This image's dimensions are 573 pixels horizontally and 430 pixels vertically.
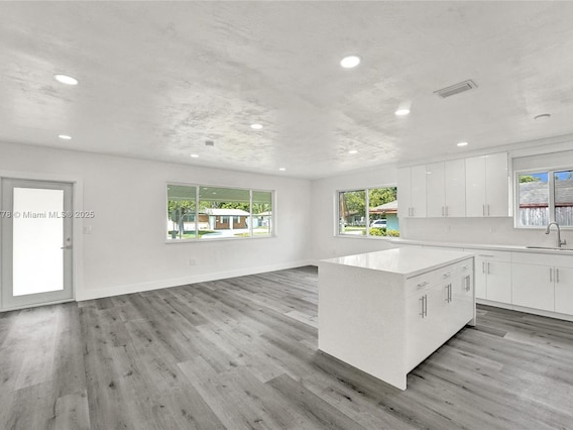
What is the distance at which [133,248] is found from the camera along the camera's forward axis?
5178mm

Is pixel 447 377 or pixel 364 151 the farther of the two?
pixel 364 151

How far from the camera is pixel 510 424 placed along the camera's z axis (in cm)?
182

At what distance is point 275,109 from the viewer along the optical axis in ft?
9.59

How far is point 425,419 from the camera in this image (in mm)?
1875

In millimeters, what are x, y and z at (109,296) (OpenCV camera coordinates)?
(-3130, 1434, 4871)

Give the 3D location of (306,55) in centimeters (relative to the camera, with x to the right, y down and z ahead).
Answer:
(14, -113, 193)

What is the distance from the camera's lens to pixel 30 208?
4.39 metres

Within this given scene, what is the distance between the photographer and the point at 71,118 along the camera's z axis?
319cm

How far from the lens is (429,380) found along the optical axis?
7.63ft

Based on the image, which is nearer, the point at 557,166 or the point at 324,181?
the point at 557,166

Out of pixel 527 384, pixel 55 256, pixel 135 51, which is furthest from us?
pixel 55 256

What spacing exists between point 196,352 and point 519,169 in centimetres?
540

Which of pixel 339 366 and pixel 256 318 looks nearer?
pixel 339 366

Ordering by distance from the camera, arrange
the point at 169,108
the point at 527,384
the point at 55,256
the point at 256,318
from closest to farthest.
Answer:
the point at 527,384, the point at 169,108, the point at 256,318, the point at 55,256

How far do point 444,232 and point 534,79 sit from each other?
11.5 feet

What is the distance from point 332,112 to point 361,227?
4.49 meters

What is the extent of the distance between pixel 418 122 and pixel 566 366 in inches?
111

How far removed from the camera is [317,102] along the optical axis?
108 inches

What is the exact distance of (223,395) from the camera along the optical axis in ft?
7.08

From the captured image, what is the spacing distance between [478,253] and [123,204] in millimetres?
6167

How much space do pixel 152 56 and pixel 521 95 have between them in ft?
10.6

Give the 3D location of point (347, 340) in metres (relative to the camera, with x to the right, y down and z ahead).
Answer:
(0.57, 1.17, 2.56)
